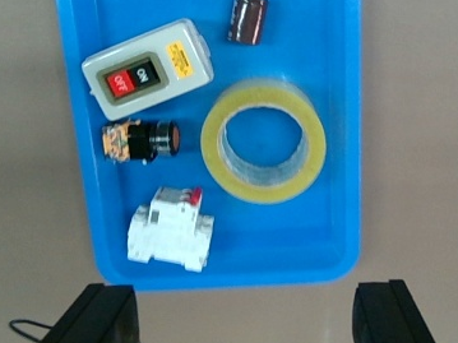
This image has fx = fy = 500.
Scanned at equal distance, which of the small brown cylinder at 249,14 or the tape at 254,184 would fill fewer pixels of a time-of-flight sensor's image? -> the small brown cylinder
When sorting by increasing size, is it an error if the small brown cylinder at 249,14 comes earlier than the tape at 254,184? -> no
